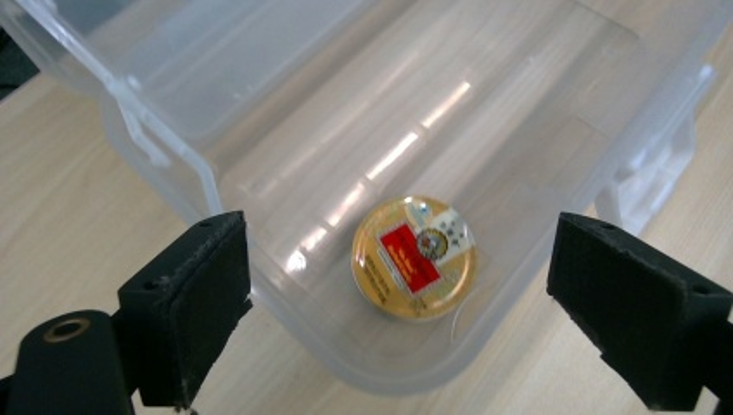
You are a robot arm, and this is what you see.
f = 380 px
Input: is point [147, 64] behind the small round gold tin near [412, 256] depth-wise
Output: yes
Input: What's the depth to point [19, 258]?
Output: 24.8 centimeters
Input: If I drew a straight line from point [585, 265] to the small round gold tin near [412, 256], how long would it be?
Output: 12.7 centimeters
